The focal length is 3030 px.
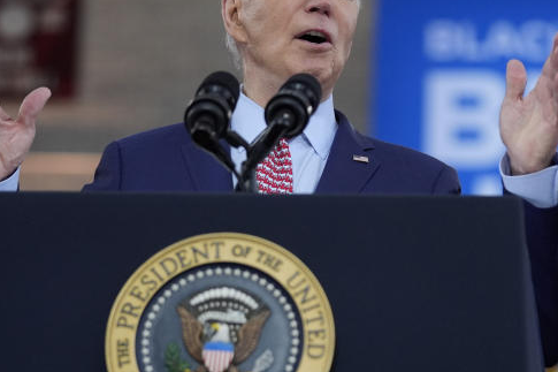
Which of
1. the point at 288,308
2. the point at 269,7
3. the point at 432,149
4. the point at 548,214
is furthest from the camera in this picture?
the point at 432,149

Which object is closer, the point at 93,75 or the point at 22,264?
the point at 22,264

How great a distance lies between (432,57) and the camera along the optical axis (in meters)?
22.4

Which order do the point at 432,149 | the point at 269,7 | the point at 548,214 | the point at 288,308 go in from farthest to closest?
1. the point at 432,149
2. the point at 269,7
3. the point at 548,214
4. the point at 288,308

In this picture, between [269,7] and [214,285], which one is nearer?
[214,285]

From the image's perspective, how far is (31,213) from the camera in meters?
2.61

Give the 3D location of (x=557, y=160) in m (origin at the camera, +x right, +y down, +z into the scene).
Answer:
(0.29, -0.03, 3.14)

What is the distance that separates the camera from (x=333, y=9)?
3.56 m

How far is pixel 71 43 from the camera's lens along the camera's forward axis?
24911mm

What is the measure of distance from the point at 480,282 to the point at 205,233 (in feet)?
0.76

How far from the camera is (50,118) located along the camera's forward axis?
25029 millimetres

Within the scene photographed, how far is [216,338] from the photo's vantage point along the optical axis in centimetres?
240

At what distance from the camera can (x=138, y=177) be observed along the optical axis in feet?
11.1

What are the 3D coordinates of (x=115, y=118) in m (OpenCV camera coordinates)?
(-1.35, -0.56, 25.04)

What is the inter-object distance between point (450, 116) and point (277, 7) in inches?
729

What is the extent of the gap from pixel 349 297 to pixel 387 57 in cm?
2022

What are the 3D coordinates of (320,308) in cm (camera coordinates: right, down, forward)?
(3, 10, 242)

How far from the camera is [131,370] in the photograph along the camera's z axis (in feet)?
7.91

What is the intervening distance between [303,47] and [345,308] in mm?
1174

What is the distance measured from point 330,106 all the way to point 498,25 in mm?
18753

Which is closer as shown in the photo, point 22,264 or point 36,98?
point 22,264

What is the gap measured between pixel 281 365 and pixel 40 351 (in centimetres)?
23

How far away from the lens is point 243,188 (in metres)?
2.70
